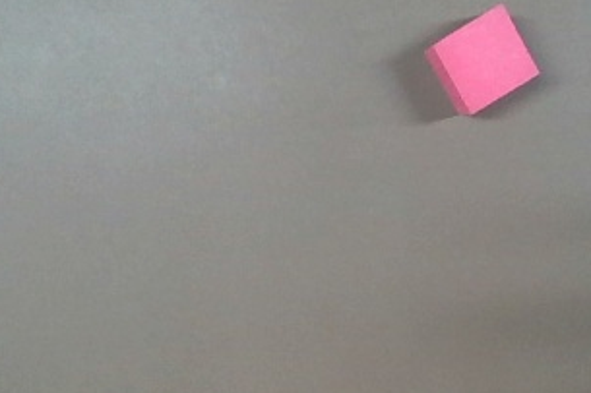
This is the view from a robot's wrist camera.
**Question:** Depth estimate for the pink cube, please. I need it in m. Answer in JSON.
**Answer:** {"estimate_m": 0.555}

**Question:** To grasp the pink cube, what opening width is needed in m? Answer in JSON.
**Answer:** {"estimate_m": 0.065}

